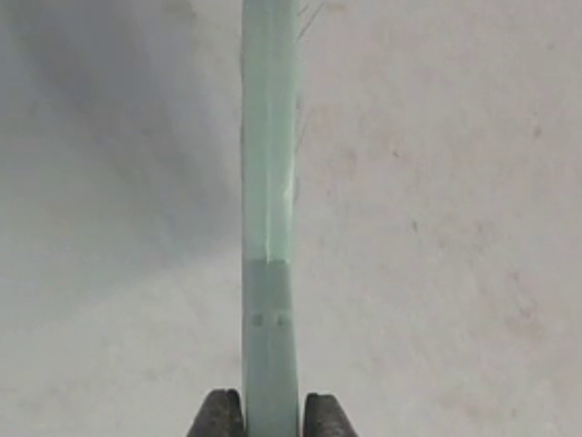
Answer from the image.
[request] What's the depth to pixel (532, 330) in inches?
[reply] about 13.6 in
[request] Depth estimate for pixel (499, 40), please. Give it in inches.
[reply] about 13.7 in
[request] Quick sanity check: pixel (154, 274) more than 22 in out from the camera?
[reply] no
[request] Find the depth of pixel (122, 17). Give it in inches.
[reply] about 12.7 in
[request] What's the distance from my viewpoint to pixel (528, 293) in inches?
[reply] about 13.6 in
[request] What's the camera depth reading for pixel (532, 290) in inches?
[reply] about 13.6 in
